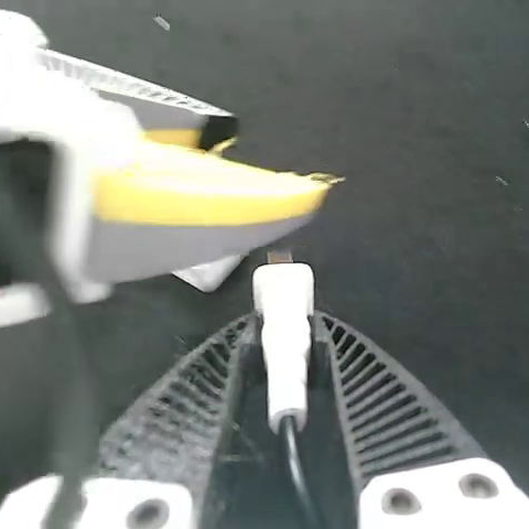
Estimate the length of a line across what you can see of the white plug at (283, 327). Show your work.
Physical size ≈ 3.8 cm
Opposite edges: (283, 262), (283, 418)
Size in the image = 418 − 262 = 156 px
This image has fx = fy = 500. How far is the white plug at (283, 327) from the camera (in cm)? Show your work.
Depth = focal length × physical size ÷ size in the image = 500 × 3.8 ÷ 156 = 12.2 cm
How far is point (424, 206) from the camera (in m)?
0.22
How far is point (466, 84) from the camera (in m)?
0.27
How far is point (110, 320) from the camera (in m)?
0.20
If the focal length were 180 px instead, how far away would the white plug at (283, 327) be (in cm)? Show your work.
Depth = focal length × physical size ÷ size in the image = 180 × 3.8 ÷ 156 = 4.4 cm
